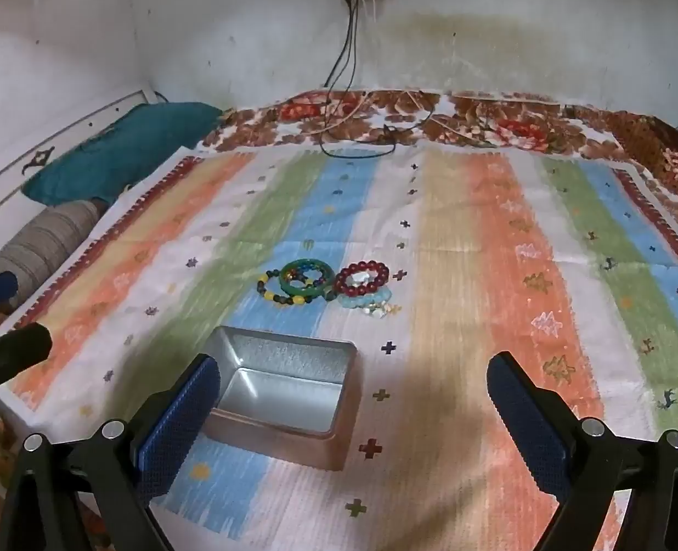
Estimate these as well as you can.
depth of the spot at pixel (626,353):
27.2 centimetres.
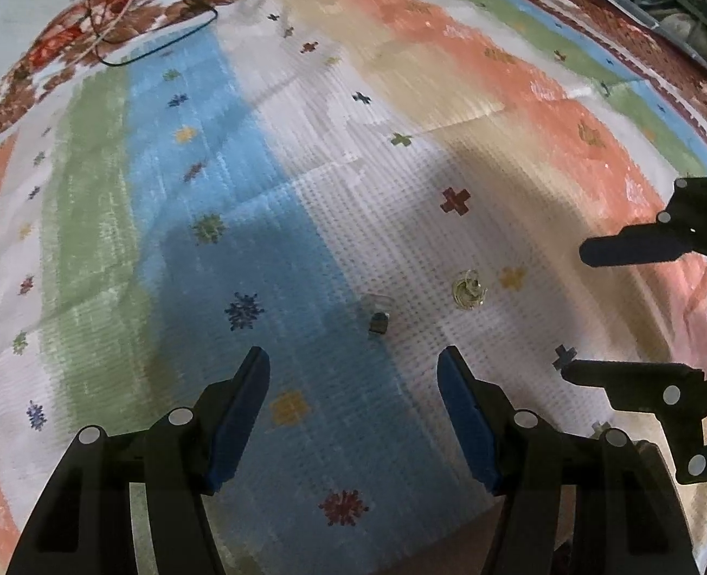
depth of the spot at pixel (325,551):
12.3 centimetres.
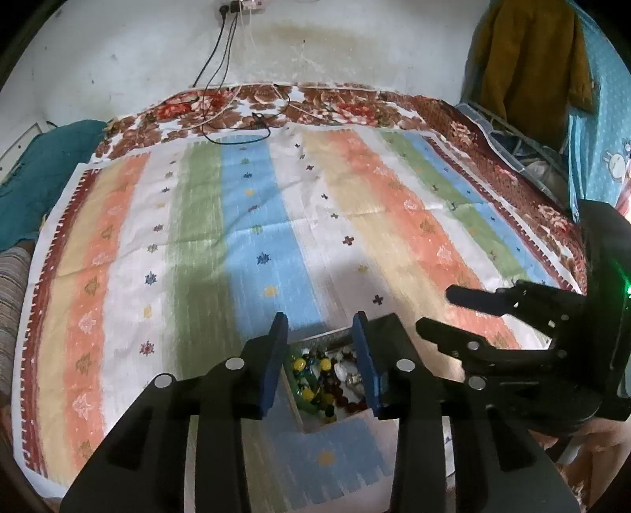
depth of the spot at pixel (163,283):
30.2 centimetres.
